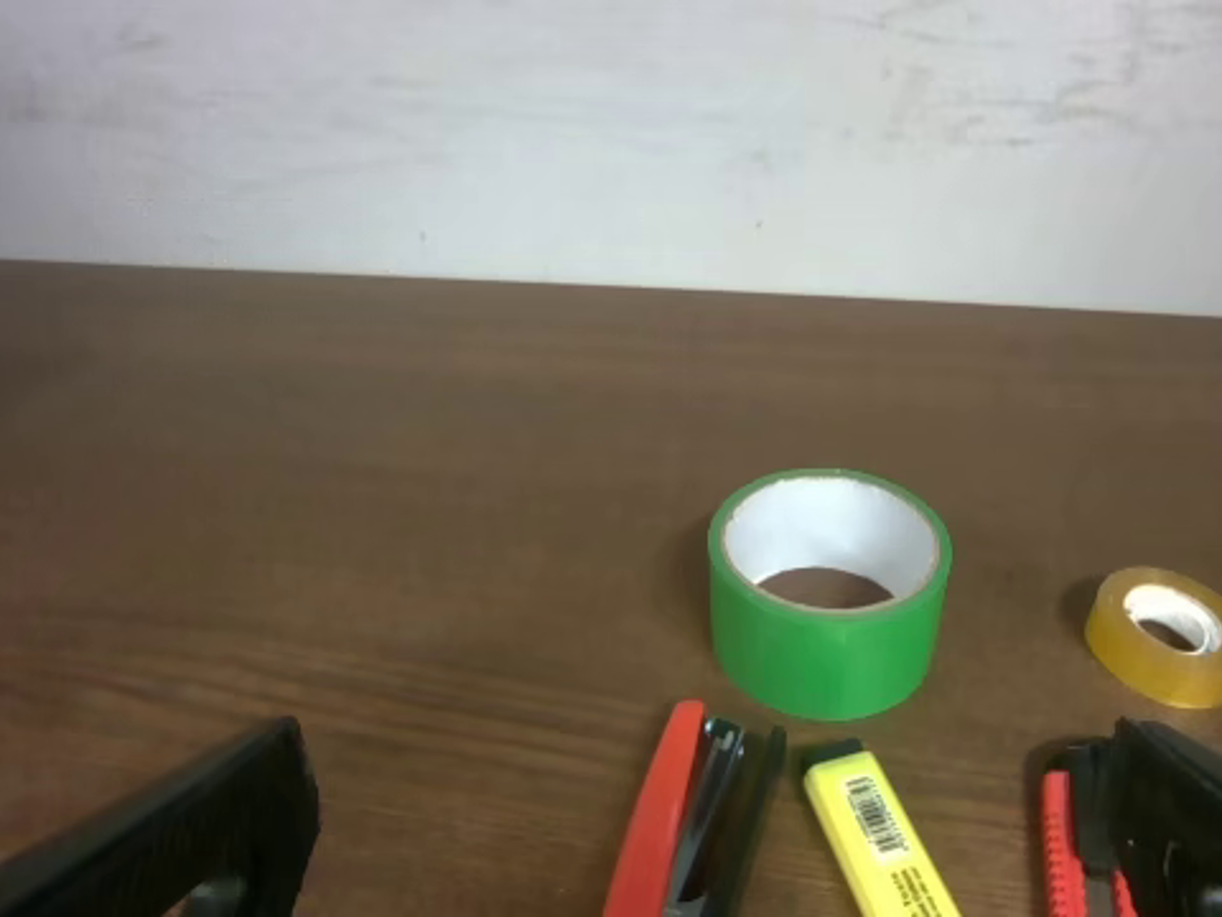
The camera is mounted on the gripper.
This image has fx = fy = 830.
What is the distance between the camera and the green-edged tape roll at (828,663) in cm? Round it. Maybe 28 centimetres.
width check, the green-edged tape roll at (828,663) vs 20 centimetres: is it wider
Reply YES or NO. NO.
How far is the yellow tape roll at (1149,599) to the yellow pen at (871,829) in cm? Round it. Just about 16 centimetres.
